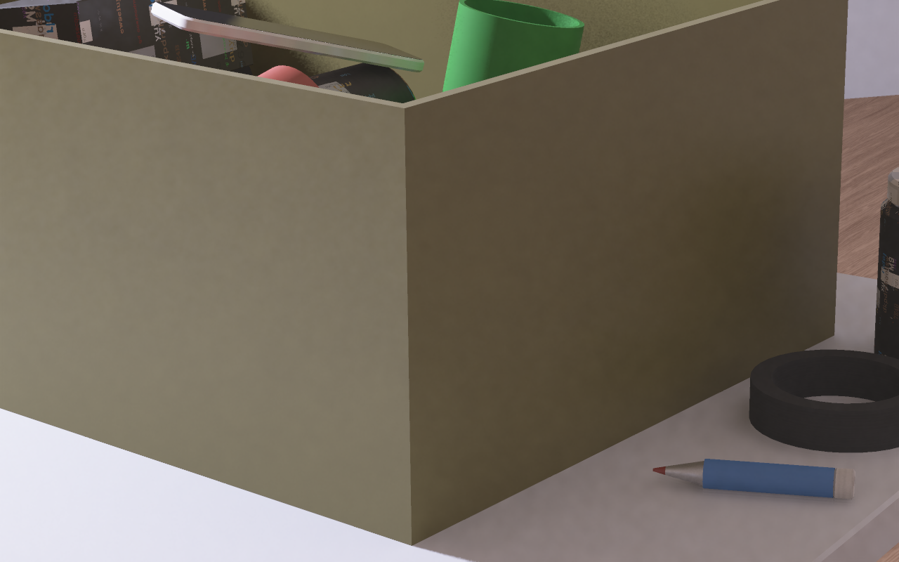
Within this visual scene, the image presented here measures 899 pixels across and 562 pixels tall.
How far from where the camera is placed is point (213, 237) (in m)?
1.20

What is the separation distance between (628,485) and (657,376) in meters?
0.10

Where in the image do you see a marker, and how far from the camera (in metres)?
(765, 478), 1.212 metres

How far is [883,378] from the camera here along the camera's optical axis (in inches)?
52.65

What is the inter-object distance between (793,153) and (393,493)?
1.181 ft

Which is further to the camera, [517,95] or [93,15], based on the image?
[93,15]

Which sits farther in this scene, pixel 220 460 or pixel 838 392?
pixel 838 392

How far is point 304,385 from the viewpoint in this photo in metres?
1.18

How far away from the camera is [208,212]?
1.20 m

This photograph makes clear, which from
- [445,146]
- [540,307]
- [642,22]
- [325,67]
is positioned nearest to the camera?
[445,146]

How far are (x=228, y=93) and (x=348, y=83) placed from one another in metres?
0.27

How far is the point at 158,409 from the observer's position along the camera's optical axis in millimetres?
1260

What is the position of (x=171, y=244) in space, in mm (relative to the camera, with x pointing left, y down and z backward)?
(143, -19, -1222)

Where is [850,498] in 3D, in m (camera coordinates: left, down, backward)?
(-0.204, 0.111, -1.208)

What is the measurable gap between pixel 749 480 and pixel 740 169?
0.20 m

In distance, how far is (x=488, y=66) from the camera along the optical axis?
1.40m

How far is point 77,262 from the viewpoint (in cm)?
127.4

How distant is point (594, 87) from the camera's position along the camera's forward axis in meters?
1.21
